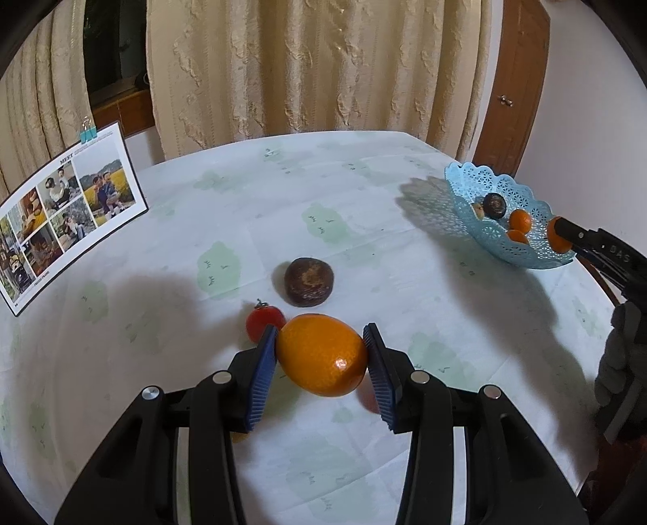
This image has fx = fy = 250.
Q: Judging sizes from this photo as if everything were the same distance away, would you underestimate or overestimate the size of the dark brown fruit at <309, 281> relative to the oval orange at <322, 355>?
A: underestimate
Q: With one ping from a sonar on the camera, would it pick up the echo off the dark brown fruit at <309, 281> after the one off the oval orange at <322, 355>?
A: yes
